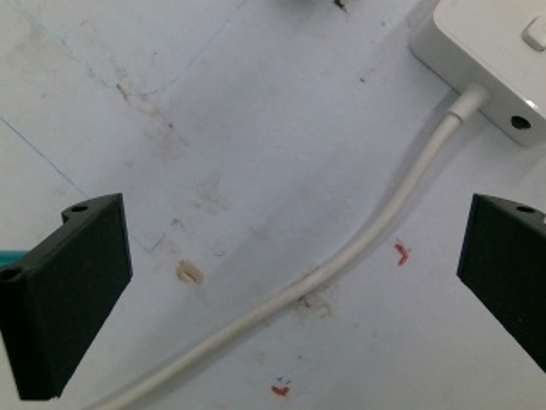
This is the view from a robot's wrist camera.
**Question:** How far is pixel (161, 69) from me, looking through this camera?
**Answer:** Pixel (161, 69) has a depth from the camera of 20.0 cm.

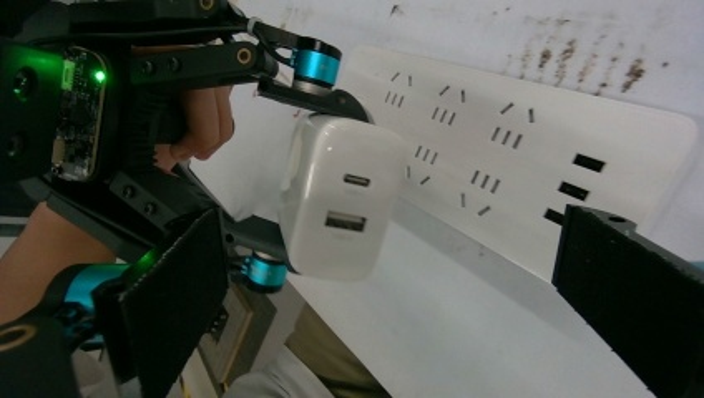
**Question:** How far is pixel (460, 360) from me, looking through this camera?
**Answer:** Pixel (460, 360) has a depth from the camera of 22.0 cm.

